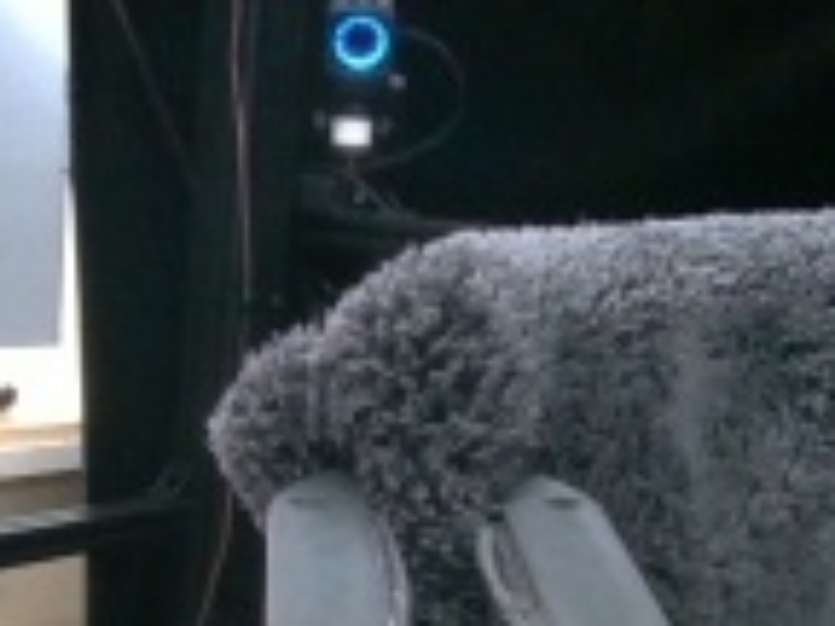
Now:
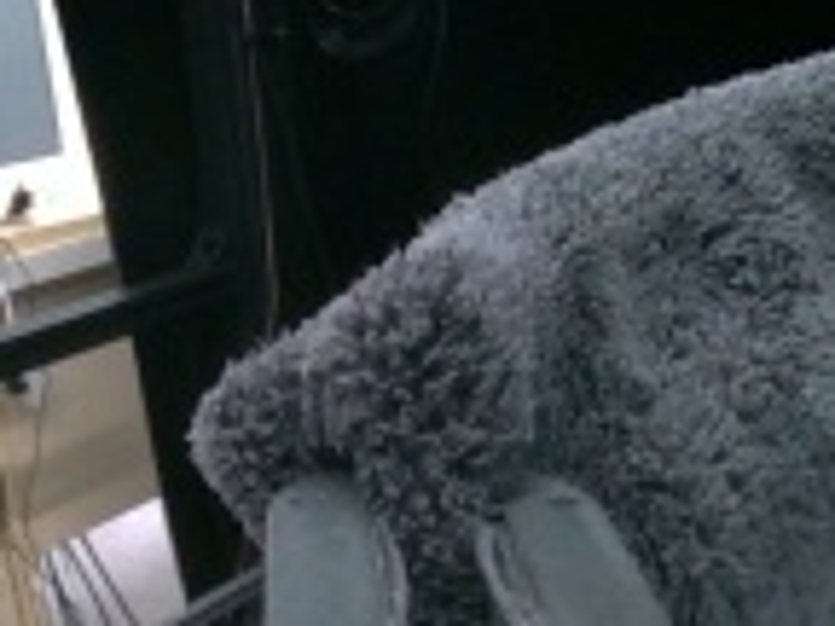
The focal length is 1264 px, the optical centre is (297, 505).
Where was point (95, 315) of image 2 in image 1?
[55, 529]
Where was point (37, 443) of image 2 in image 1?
out of view
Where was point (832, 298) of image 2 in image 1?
moved
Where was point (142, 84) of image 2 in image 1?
[139, 324]
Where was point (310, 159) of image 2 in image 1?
hidden
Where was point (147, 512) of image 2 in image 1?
out of view
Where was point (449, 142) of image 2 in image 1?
hidden
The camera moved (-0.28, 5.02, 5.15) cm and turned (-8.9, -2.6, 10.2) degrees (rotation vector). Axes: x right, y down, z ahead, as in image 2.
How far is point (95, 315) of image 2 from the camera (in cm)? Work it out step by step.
Match in image 1: (55, 529)
Lens distortion: small
Without the rotation = (55, 529) rotated by (8.9, 2.6, -10.2) degrees = (103, 371)
Parallax in y = 371 − 315 = 56 px
Pixels from centre = 371 − 505 = -134 px
Depth = (focal length × move down − pixels from centre × move ahead) ÷ parallax = (1264 × 5.02 − (-134) × 5.15) ÷ 56 = (6345.28 − (-690.1)) ÷ 56 = 7035.38 ÷ 56 = 125.6 cm
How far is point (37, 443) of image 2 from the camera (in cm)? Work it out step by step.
Match in image 1: out of view, so can't triangulate
Depth ≈ 160.5 cm
